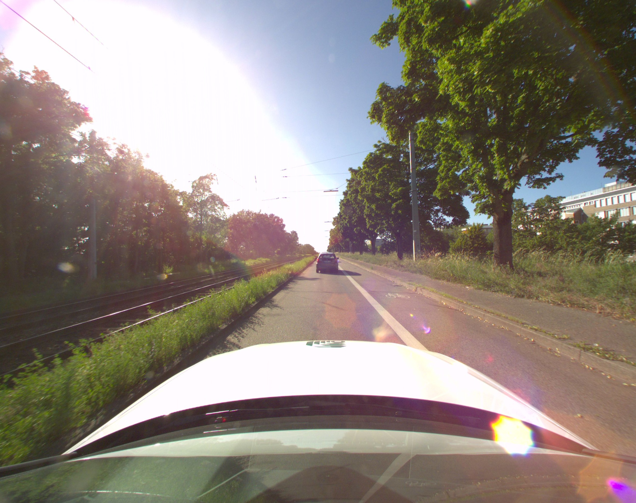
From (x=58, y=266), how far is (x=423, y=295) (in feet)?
119

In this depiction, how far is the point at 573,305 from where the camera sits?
5.44 meters

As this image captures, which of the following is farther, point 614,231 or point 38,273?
point 614,231

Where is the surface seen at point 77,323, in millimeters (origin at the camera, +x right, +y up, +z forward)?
(-6085, -1790, 5906)

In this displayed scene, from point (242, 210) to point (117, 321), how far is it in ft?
229

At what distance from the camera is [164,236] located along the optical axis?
2640 cm

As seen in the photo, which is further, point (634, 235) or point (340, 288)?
point (634, 235)

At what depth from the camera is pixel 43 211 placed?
15.0 meters

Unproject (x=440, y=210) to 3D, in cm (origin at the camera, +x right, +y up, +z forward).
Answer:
(1221, 401, 2458)

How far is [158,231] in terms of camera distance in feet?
77.3

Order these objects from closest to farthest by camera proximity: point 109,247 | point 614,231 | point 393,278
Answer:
point 393,278, point 109,247, point 614,231

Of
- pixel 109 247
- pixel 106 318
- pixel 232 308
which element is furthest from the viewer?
pixel 109 247

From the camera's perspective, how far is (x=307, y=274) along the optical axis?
16148 mm

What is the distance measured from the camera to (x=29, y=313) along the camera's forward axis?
7.05 m

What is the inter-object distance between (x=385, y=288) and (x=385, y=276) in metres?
4.59

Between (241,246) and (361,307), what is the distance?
74338 millimetres

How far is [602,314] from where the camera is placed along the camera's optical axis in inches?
185

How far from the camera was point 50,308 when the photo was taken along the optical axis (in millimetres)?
7590

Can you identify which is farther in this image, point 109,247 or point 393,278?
point 109,247

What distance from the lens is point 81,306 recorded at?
8424mm

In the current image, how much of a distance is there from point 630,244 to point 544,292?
64411mm

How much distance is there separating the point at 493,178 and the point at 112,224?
2641cm

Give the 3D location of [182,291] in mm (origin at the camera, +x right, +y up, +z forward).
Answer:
(-6231, -1828, 10605)
